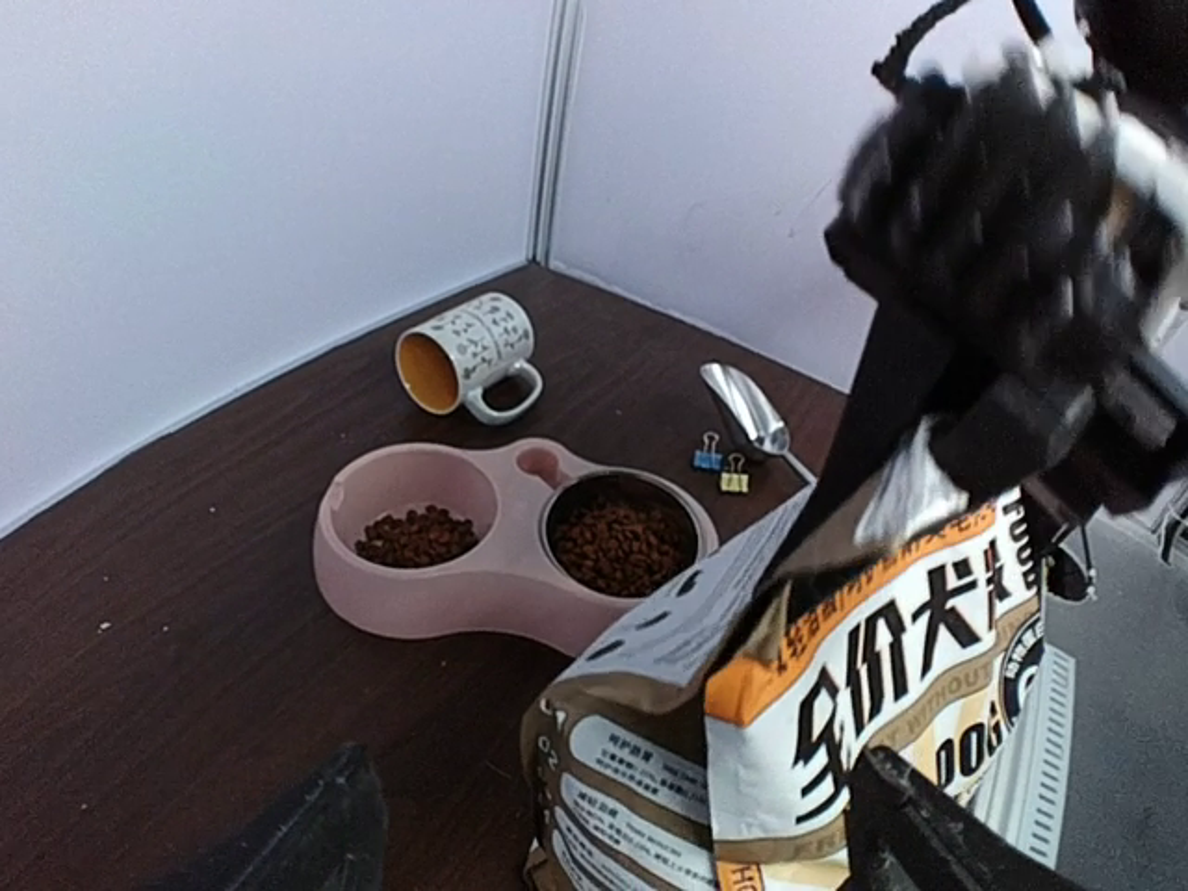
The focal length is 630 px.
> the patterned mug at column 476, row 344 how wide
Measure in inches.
5.3
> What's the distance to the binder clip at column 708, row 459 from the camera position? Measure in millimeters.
587
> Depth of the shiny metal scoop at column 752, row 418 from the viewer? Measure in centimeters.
58.6
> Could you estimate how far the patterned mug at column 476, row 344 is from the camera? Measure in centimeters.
56.2
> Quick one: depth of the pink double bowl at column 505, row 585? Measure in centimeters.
39.8
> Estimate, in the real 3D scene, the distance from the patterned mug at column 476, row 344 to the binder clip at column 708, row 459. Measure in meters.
0.242
